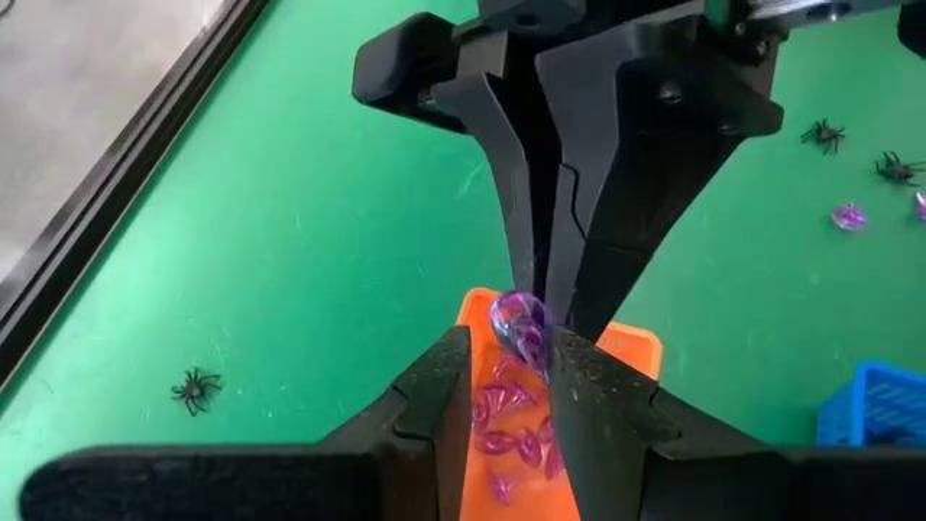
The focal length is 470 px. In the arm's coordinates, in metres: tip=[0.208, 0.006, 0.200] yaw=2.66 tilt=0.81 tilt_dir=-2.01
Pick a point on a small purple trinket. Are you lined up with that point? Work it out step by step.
Small purple trinket: at (517, 322)
Spot straight below the gripper: (499, 439)
Error right in the picture ~ 0.003 m
Error up in the picture ~ 0.008 m
Picture right, in the arm's axes = (cos(yaw), sin(yaw)) = (cos(2.66), sin(2.66)) = (-0.886, 0.463)
Picture up, in the arm's axes = (-sin(yaw), cos(yaw)) = (-0.463, -0.886)
Move = error right * picture right + error up * picture up = 0.003 * (-0.886, 0.463) + 0.008 * (-0.463, -0.886) = (-0.006, -0.006) m
Target = tip + move = (0.208, 0.006) + (-0.006, -0.006) = (0.202, 0.000) m
Distance to move = sqrt((-0.006)**2 + (-0.006)**2) = 0.008 m
Lined up (within 0.02 m)? 0.008 < 0.02, so yes
